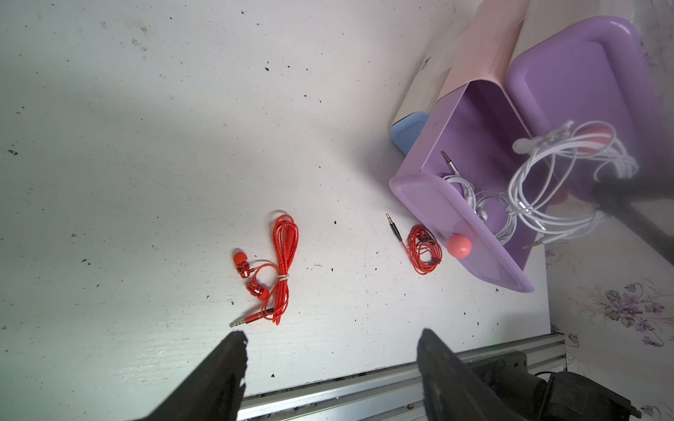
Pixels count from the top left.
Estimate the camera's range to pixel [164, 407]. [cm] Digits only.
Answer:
6.1
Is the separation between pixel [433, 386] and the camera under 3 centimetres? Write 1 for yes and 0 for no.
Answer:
0
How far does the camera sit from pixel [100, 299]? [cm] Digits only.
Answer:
18.2
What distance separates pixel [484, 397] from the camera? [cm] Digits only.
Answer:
6.2
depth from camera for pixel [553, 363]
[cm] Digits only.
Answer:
54.4
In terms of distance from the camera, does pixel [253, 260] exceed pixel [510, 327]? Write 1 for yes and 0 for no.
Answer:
0
